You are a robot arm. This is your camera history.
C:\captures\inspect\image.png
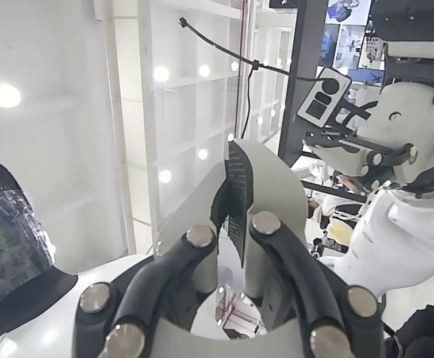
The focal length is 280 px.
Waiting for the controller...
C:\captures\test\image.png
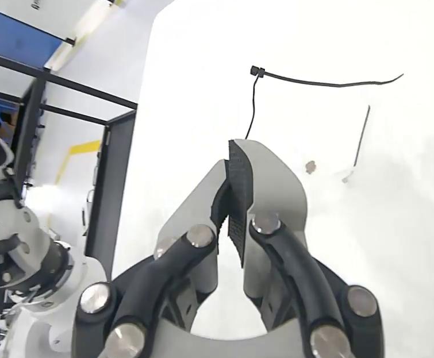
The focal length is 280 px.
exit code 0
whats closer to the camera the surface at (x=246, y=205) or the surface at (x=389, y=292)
the surface at (x=246, y=205)
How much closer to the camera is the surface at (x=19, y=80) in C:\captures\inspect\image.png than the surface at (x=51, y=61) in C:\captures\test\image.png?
1.90m
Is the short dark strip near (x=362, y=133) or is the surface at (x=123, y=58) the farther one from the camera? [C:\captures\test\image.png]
the surface at (x=123, y=58)
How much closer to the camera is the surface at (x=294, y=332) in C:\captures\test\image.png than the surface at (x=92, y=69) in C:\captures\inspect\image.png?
2.75m
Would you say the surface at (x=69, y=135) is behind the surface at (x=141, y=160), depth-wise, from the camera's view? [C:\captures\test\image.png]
yes
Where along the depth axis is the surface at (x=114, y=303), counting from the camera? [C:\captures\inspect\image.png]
0.07m
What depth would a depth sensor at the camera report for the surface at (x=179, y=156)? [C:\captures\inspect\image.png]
4.15m
